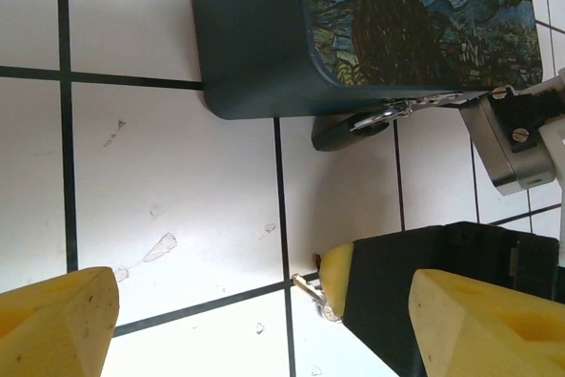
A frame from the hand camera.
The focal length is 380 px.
Robot, how far are your fingertips from the padlock at <355, 127>? Reply in plain English.
Estimated at 0.11 m.
Measure how far the tin box at <413, 5> is from the gripper's fingertips. Reply in plain English.
Approximately 0.11 m.
